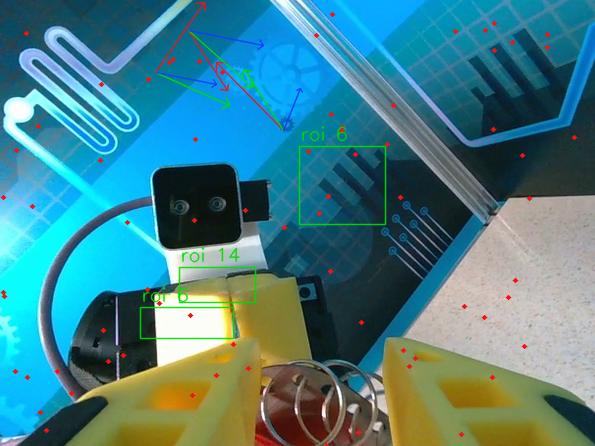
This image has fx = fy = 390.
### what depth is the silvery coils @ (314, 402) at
4 inches

